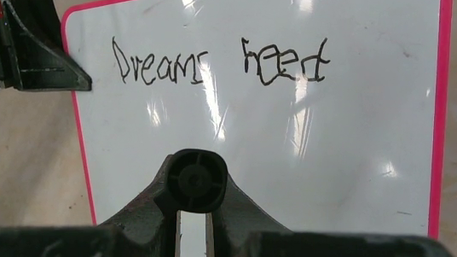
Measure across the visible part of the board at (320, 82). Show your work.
Actual span ≈ 31.6 cm
Edges: (88, 73), (446, 88)
Span in the image = √((446 - 88)² + (88 - 73)²) = 358 px
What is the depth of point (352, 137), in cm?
23.9
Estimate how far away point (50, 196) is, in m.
0.514
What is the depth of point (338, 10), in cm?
22.8
